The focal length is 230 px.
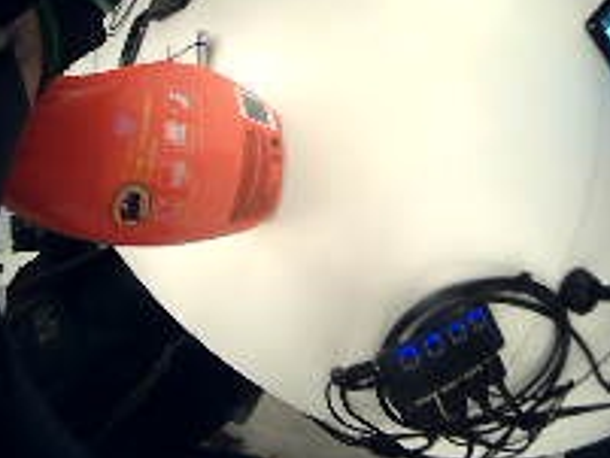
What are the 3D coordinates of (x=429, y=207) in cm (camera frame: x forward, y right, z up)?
(15.2, 9.1, 1.4)

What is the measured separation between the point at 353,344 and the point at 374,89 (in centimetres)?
21.8

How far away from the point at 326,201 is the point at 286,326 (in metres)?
0.129

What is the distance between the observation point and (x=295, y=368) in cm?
22.4

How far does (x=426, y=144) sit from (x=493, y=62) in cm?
9.3

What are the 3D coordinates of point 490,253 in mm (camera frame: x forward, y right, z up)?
(135, 133, -23)

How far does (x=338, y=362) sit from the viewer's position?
0.200 metres

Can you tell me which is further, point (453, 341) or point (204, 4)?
point (204, 4)

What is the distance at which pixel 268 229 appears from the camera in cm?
21.9

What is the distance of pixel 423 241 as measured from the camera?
15.7 centimetres

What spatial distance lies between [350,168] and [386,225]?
5.4cm

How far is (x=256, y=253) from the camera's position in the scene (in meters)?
0.230

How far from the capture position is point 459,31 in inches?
4.50

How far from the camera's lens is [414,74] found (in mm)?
139

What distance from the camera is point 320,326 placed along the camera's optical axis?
205 millimetres

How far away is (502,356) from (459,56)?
0.251 m

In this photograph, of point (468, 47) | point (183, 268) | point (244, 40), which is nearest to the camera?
point (468, 47)

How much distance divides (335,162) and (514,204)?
144 millimetres

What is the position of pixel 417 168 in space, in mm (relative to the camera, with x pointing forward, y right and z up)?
(152, 83, 44)

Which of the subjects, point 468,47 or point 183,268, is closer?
point 468,47

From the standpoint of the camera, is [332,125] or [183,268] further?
[183,268]

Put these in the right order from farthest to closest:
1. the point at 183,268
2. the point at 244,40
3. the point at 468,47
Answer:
the point at 183,268 > the point at 244,40 > the point at 468,47

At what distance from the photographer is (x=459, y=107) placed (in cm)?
13.0
